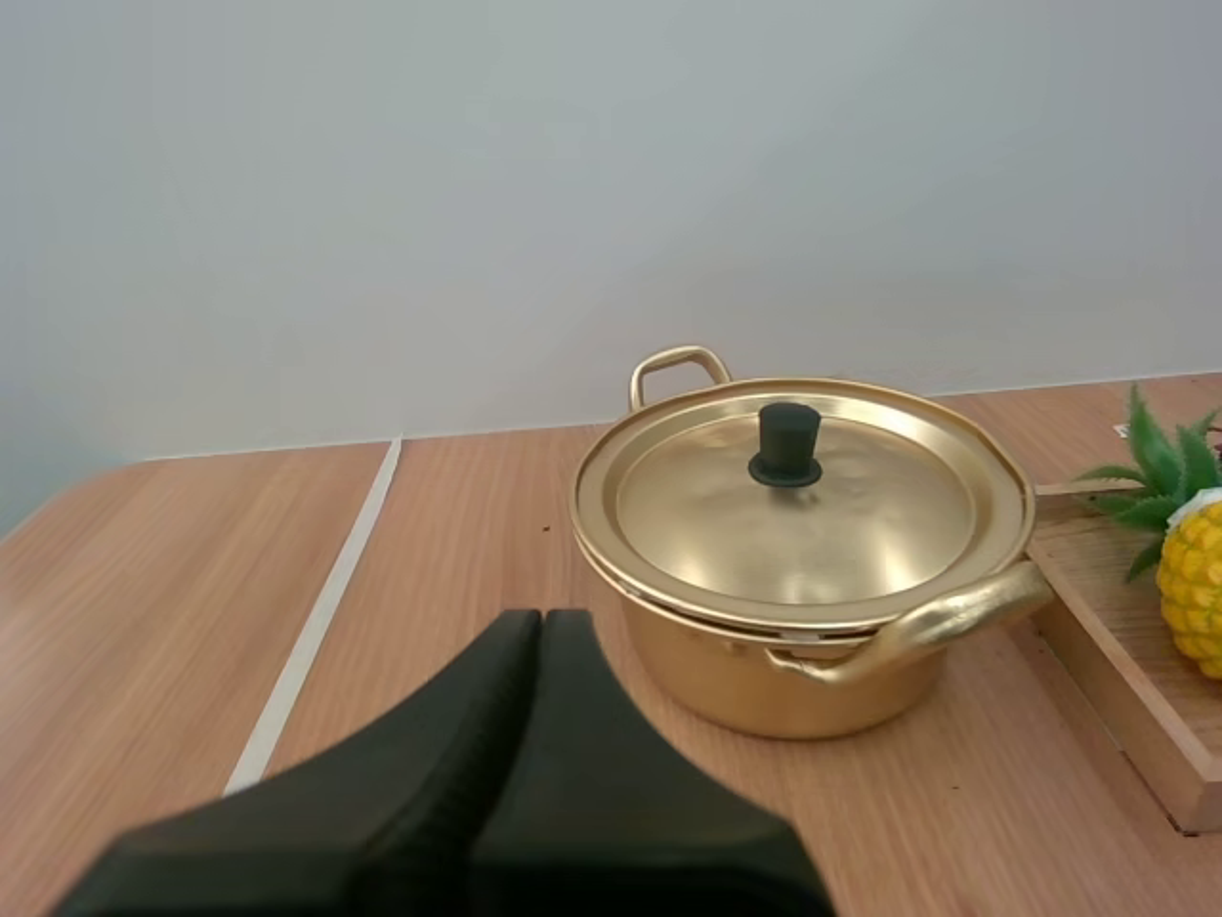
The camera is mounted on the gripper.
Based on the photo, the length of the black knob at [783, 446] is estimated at 3 cm.
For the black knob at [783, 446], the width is 2 cm.
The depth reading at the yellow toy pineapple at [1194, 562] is 25 cm.
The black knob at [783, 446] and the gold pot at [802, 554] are 4 cm apart.
